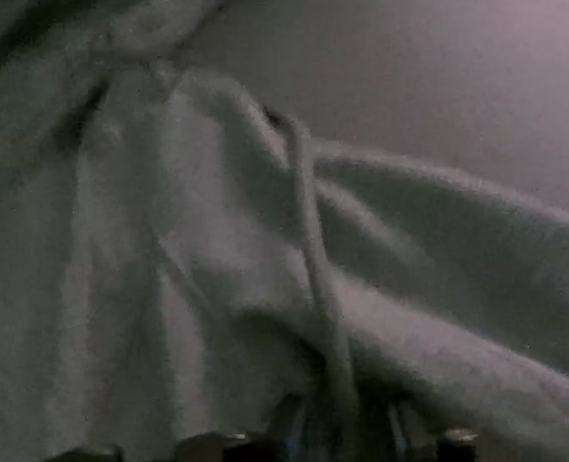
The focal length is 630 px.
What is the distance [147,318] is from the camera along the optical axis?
0.197 meters

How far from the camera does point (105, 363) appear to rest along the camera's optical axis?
0.640 feet

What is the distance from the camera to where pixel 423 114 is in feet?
0.845

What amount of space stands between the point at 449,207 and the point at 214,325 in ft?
0.267

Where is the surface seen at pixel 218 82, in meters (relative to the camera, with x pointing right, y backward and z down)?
(-0.029, -0.267, -0.064)

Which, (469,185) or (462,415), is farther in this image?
(469,185)

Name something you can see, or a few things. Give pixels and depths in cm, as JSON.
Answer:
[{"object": "drawstring", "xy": [314, 242], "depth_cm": 18.7}]

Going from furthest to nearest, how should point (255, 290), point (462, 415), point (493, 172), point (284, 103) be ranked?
point (284, 103), point (493, 172), point (255, 290), point (462, 415)

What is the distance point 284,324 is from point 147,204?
0.089m

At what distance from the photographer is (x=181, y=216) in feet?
0.709

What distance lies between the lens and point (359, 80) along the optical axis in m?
0.284

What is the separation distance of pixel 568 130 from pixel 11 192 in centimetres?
24.9

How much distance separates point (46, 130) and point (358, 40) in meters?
0.161

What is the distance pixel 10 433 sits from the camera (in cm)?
18.8

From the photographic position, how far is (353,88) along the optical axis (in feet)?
0.922

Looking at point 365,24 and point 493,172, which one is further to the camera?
point 365,24

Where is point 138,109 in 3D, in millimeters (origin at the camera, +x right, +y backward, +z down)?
(-67, -279, -55)

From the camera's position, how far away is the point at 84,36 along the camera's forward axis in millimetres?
317
